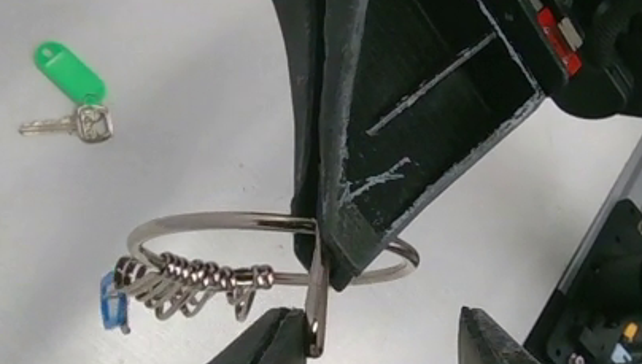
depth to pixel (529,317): 57.7 cm
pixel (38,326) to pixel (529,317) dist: 38.3 cm
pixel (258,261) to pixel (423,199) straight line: 31.3 cm
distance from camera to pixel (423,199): 18.1 cm
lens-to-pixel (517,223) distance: 59.6 cm
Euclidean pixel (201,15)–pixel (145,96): 7.7 cm
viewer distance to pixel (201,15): 51.1 cm
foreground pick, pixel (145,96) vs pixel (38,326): Pixel (38,326)
